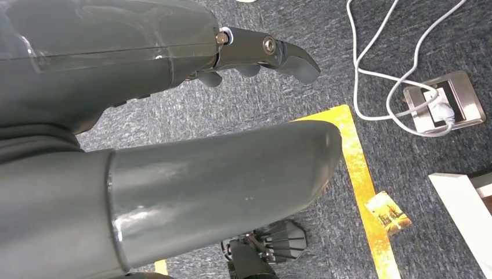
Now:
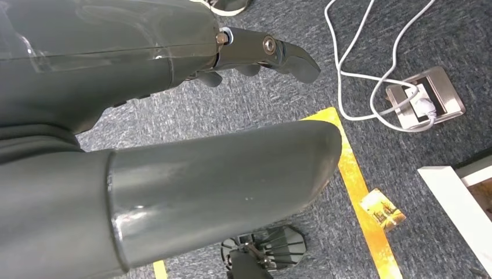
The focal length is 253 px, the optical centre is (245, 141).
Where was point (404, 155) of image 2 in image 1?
[415, 159]
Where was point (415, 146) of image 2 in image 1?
[428, 152]
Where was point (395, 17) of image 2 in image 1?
[421, 15]
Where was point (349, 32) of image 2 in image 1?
[370, 28]
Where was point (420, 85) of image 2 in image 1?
[441, 89]
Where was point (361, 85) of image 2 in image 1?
[378, 84]
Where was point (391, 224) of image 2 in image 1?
[396, 228]
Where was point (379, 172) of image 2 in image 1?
[388, 175]
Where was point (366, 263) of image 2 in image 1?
[366, 264]
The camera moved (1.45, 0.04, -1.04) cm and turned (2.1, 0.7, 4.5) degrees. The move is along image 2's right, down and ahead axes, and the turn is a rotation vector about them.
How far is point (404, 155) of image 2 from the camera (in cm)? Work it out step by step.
Same point in image 1: (415, 159)
Lens distortion: small
Without the rotation = (415, 159) rotated by (-2.1, -0.7, -4.5) degrees = (412, 155)
Shift in x = 412 - 404 = 8 px, too small to triangulate
Estimated depth ≈ 58.3 cm
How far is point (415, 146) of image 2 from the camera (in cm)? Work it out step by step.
Same point in image 1: (428, 152)
Lens distortion: small
Without the rotation = (428, 152) rotated by (-2.1, -0.7, -4.5) degrees = (424, 147)
Shift in x = 424 - 415 = 9 px, too small to triangulate
Estimated depth ≈ 57.4 cm
